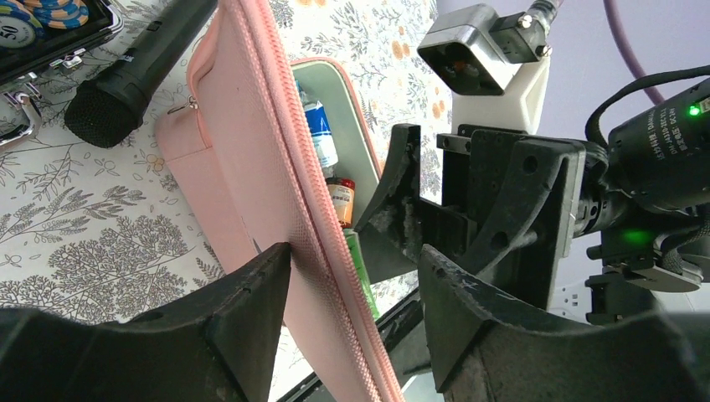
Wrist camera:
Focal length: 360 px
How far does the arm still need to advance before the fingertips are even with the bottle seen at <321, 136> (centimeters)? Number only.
29.4
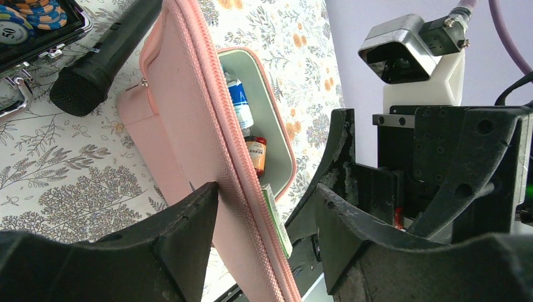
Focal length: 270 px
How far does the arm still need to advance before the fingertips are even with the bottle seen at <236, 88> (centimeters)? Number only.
30.9
